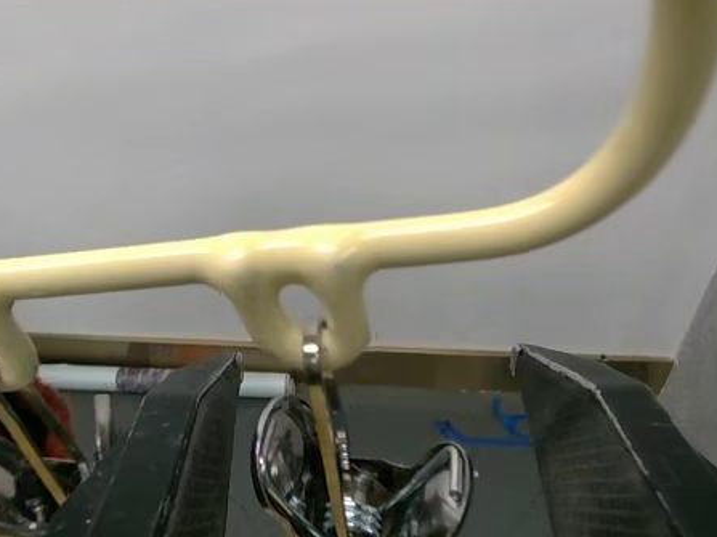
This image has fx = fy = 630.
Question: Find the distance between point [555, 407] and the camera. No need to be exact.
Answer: ~9 centimetres

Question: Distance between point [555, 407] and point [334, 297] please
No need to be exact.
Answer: ~4 centimetres

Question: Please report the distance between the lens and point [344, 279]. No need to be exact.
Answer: ~10 centimetres

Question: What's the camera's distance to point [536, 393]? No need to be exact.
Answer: ~10 centimetres

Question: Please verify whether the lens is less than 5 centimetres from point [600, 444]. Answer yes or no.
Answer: No

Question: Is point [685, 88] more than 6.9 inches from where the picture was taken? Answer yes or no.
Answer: No

